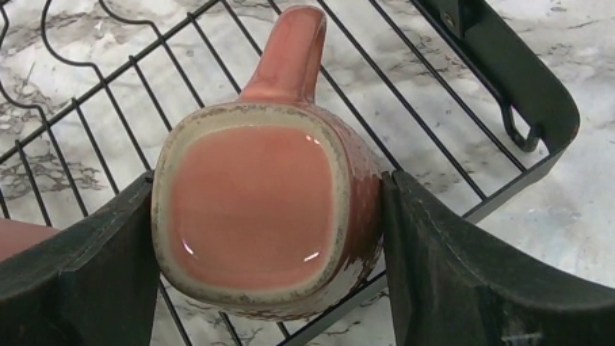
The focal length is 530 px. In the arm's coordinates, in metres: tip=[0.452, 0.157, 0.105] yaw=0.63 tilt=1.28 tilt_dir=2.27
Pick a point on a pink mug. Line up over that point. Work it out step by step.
Pink mug: at (266, 216)
Where the gripper would land: (284, 187)
Error right in the image ≈ 0.006 m (measured in the arm's xy plane; from this camera angle, the point appears left of the landing spot)
Error up in the image ≈ -0.016 m
Image right, in the arm's axes = (cos(yaw), sin(yaw)) = (cos(0.63), sin(0.63)) = (0.808, 0.589)
Image up, in the arm's axes = (-sin(yaw), cos(yaw)) = (-0.589, 0.808)
Move = error right · image right + error up · image up = 0.006 · (0.808, 0.589) + (-0.016) · (-0.589, 0.808) = (0.014, -0.009) m
New position = tip + move = (0.452, 0.157) + (0.014, -0.009) = (0.466, 0.148) m
Length of the move = √(0.014² + (-0.009)²) = 0.017 m
Already lined up (within 0.02 m)? 0.017 < 0.02, so yes
